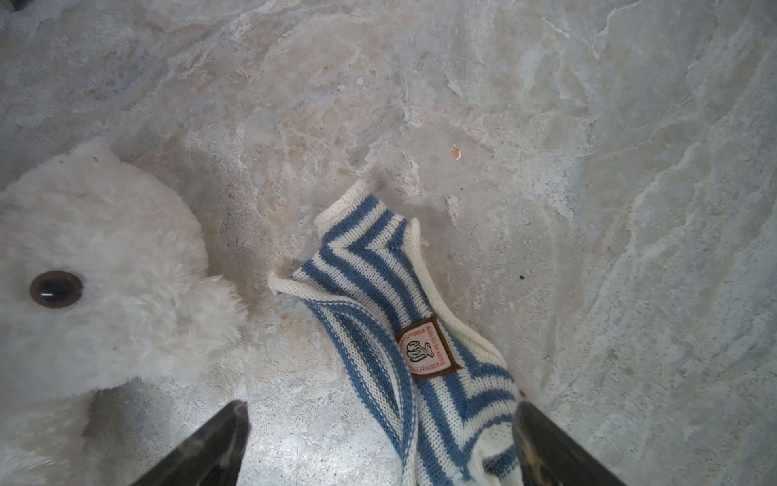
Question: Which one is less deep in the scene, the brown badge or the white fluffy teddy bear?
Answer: white fluffy teddy bear

